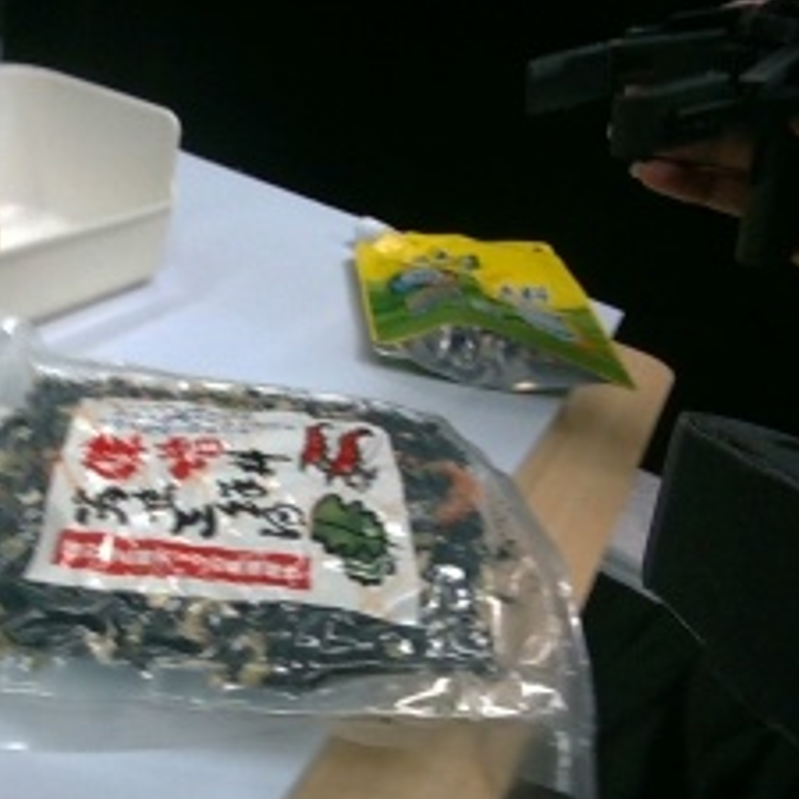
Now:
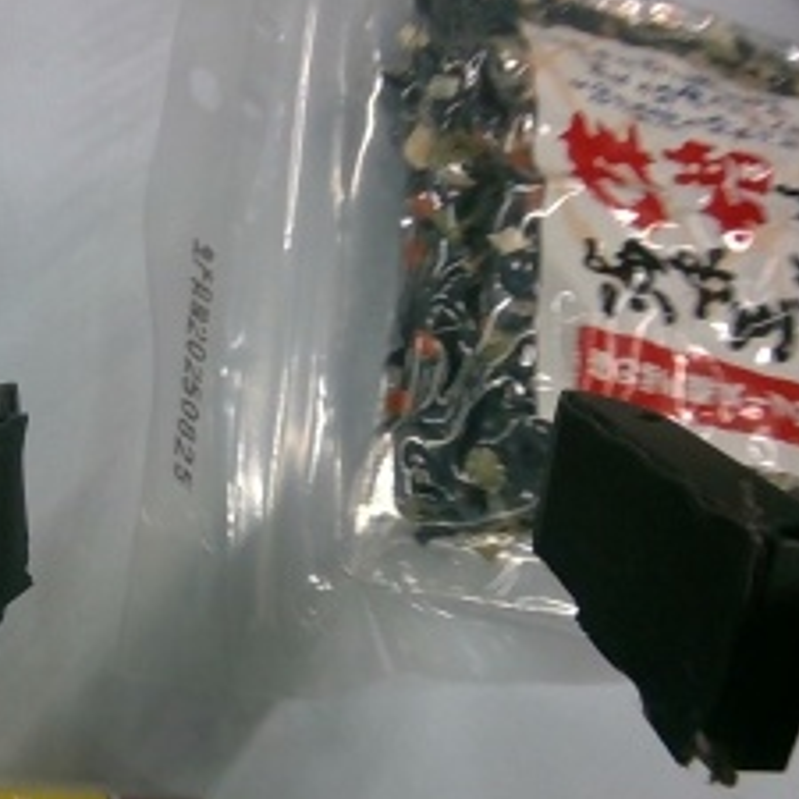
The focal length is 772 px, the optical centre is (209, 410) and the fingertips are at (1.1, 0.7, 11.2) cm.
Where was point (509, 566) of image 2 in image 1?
[1, 668]
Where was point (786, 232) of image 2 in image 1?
[218, 471]
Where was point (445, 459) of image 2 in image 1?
out of view
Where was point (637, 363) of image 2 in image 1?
[96, 545]
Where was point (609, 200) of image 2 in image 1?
[100, 470]
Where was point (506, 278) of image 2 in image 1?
[22, 514]
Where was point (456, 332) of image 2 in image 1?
out of view
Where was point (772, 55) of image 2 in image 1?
[270, 394]
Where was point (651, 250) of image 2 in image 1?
[120, 489]
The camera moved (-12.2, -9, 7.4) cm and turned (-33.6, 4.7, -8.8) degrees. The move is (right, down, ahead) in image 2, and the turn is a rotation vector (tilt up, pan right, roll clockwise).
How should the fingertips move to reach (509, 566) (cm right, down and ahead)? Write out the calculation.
In image 1: (1, 668)
Lens distortion: small
Without the rotation = (1, 668) rotated by (33.6, -4.7, 8.8) degrees = (-71, 162)
Shift in x = -71 - 509 = -580 px
Pixels from centre = -71 - 209 = -280 px
Depth = (focal length × move right - pixels from centre × move ahead) / shift = (772 × (-12.2) - (-280) × 7.4) / (-580) = (-9418.4 - (-2072)) / (-580) = -7346.4 / (-580) = 12.7 cm
Right of the camera = (x - centre x) × depth / focal length = (509 - 209) × 12.7 / 772 = 4.9 cm
Down from the camera = (y - centre y) × depth / focal length = (566 - 410) × 12.7 / 772 = 2.6 cm
Offset = (right, down, depth) - fingertips = (4.9, 2.6, 12.7) - (1.1, 0.7, 11.2) = (3.8, 1.9, 1.5) cm
Between the fingers? no
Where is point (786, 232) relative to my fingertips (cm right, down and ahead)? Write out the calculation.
In image 1: (218, 471)
Lens distortion: small
Without the rotation = (218, 471) rotated by (33.6, -4.7, 8.8) degrees = (178, -23)
Shift in x = 178 - 786 = -608 px
Pixels from centre = 178 - 209 = -31 px
Depth = (focal length × move right - pixels from centre × move ahead) / shift = (772 × (-12.2) - (-31) × 7.4) / (-608) = (-9418.4 - (-229.4)) / (-608) = -9189 / (-608) = 15.1 cm
Right of the camera = (x - centre x) × depth / focal length = (786 - 209) × 15.1 / 772 = 11.3 cm
Down from the camera = (y - centre y) × depth / focal length = (232 - 410) × 15.1 / 772 = -3.5 cm
Offset = (right, down, depth) - fingertips = (11.3, -3.5, 15.1) - (1.1, 0.7, 11.2) = (10.2, -4.2, 3.9) cm
Between the fingers? no
